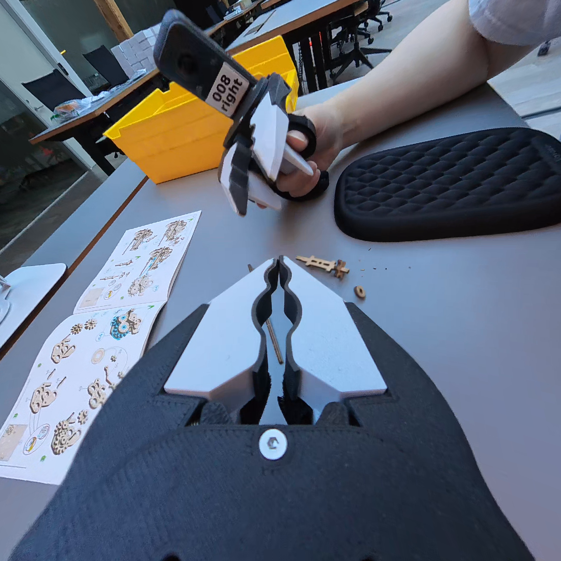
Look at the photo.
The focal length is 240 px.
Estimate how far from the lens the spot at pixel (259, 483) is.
4.5 cm
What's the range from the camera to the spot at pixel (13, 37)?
312.7 cm
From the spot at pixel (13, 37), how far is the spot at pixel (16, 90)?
69.8 cm
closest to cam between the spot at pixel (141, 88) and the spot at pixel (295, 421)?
the spot at pixel (295, 421)
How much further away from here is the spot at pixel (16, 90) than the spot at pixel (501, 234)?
295.4 cm
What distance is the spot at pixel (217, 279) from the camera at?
24.8 cm
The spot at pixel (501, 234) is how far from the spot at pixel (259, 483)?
23.0 cm
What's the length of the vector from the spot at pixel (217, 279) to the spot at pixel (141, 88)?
281.6 cm
